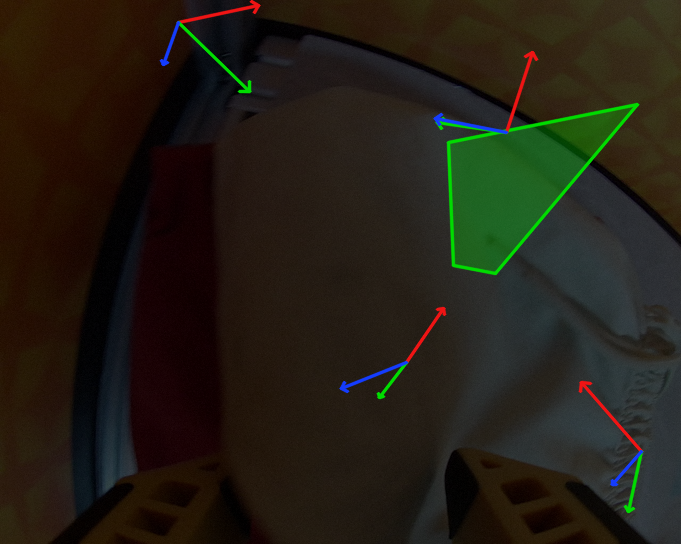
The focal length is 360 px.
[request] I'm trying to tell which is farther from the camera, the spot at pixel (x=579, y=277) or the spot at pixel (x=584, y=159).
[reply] The spot at pixel (x=584, y=159)
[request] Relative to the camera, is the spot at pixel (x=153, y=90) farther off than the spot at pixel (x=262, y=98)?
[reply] No
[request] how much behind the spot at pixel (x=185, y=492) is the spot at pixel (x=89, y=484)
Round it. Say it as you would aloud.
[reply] Nine centimetres
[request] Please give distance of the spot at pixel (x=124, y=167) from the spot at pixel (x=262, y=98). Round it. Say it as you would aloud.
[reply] Nine centimetres
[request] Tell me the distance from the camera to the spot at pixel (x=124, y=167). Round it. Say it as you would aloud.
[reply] Sixteen centimetres
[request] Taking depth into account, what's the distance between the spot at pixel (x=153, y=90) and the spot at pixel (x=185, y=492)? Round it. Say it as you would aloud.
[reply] Twenty centimetres
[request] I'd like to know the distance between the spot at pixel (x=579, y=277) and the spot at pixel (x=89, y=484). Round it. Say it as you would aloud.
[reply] Thirty-four centimetres
